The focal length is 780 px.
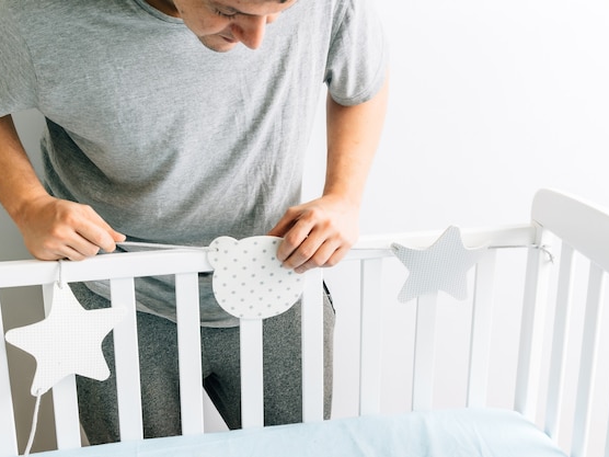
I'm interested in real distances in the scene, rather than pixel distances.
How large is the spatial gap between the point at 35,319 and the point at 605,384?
3.10 ft

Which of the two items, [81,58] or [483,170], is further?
[483,170]

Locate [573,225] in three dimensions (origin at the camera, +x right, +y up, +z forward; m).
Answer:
(0.31, 0.00, 0.88)

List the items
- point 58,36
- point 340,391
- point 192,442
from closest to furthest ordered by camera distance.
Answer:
1. point 58,36
2. point 192,442
3. point 340,391

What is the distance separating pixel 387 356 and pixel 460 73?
0.48m

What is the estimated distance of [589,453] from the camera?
1.37 metres

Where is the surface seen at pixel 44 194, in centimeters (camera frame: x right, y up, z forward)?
(-27, 4, 82)

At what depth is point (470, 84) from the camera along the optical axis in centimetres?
114

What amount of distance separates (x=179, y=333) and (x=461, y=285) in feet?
1.12

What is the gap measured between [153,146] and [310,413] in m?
0.38

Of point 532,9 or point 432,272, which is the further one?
point 532,9

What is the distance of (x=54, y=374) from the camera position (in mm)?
830

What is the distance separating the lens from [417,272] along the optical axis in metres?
0.92

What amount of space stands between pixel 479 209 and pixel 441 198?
7 centimetres

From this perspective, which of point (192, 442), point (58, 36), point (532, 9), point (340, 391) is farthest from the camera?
point (340, 391)

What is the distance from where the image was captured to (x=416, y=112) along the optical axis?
1.15 metres

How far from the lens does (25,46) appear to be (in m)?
0.75

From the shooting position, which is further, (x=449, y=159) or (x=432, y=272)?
(x=449, y=159)

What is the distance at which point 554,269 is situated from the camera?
131 centimetres

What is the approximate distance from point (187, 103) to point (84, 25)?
0.43 feet

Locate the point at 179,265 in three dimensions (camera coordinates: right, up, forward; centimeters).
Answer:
(-14, -4, 85)

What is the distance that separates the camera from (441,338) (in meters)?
1.31

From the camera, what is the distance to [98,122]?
81 centimetres
